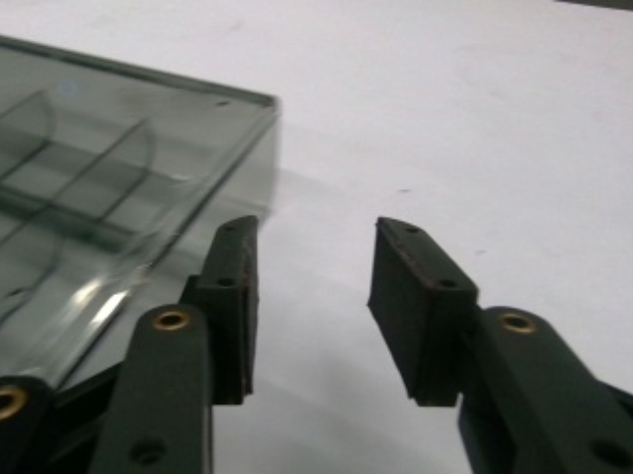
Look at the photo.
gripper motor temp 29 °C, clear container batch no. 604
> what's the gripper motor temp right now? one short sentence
The gripper motor is at 29 °C.
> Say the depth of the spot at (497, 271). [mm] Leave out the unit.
170
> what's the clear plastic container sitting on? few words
a white surface
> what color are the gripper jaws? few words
black or dark grey
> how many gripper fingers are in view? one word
Two
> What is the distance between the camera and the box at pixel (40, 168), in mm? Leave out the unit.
189
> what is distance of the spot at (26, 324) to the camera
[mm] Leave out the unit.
135
